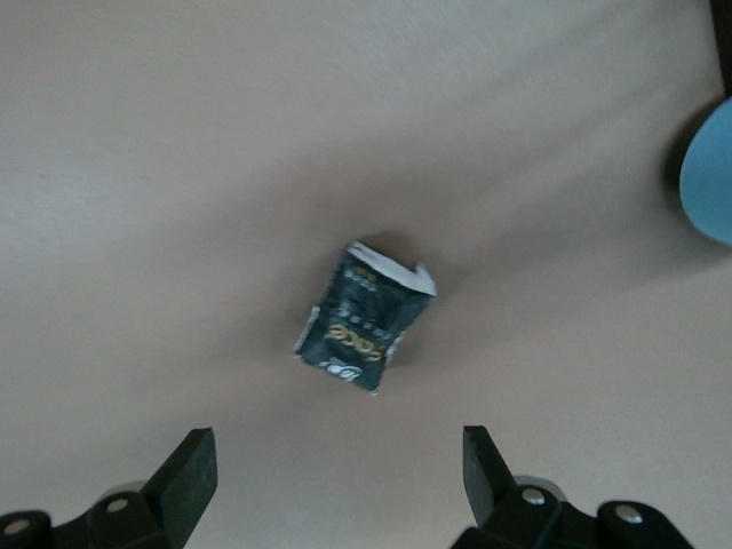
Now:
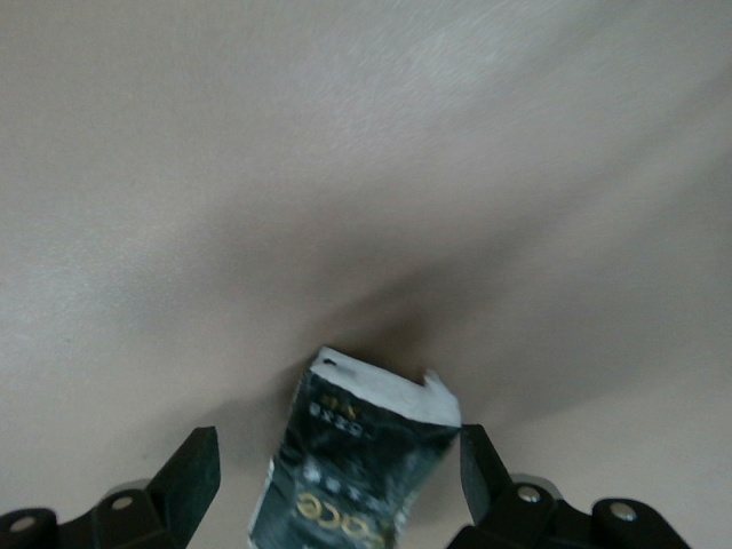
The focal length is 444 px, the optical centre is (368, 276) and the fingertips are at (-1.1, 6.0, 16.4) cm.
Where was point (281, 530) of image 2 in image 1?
[320, 346]
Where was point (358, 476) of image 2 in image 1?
[372, 315]
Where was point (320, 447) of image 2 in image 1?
[350, 296]
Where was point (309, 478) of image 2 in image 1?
[341, 315]
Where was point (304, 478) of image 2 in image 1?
[338, 315]
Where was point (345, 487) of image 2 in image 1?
[362, 321]
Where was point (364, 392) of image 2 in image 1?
[379, 268]
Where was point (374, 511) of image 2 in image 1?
[378, 337]
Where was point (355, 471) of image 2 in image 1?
[370, 312]
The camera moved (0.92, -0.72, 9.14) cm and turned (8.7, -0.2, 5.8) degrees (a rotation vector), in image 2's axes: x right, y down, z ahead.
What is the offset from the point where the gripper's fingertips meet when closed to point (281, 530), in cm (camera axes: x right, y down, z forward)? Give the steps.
In image 1: (320, 346)
Lens distortion: small
Without the rotation = (320, 346) rotated by (-8.7, 0.2, -5.8) degrees = (331, 422)
Disparity in y = 422 - 530 = -108 px
Pixels from centre = 422 - 276 = 146 px
Depth = (focal length * move down - pixels from centre * move ahead) / disparity = (444 * (-0.72) - 146 * 9.14) / (-108) = (-319.68 - 1334.44) / (-108) = -1654.12 / (-108) = 15.3 cm
Right of the camera = (x - centre x) * depth / focal length = (281 - 368) * 15.3 / 444 = -3.0 cm
Down from the camera = (y - centre y) * depth / focal length = (530 - 276) * 15.3 / 444 = 8.8 cm
From the fingertips = (right, down, depth) - fingertips = (-3.0, 8.8, 15.3) - (-1.1, 6.0, 16.4) = (-1.9, 2.8, -1.1) cm
Would closing now pinch that exact spot? no
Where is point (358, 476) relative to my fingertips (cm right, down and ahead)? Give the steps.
In image 1: (372, 315)
Lens distortion: small
Without the rotation = (372, 315) rotated by (-8.7, 0.2, -5.8) degrees = (381, 384)
Disparity in y = 384 - 476 = -92 px
Pixels from centre = 384 - 276 = 108 px
Depth = (focal length * move down - pixels from centre * move ahead) / disparity = (444 * (-0.72) - 108 * 9.14) / (-92) = (-319.68 - 987.12) / (-92) = -1306.8 / (-92) = 14.2 cm
Right of the camera = (x - centre x) * depth / focal length = (358 - 368) * 14.2 / 444 = -0.3 cm
Down from the camera = (y - centre y) * depth / focal length = (476 - 276) * 14.2 / 444 = 6.4 cm
From the fingertips = (right, down, depth) - fingertips = (-0.3, 6.4, 14.2) - (-1.1, 6.0, 16.4) = (0.8, 0.4, -2.2) cm
Would closing now pinch that exact spot? yes
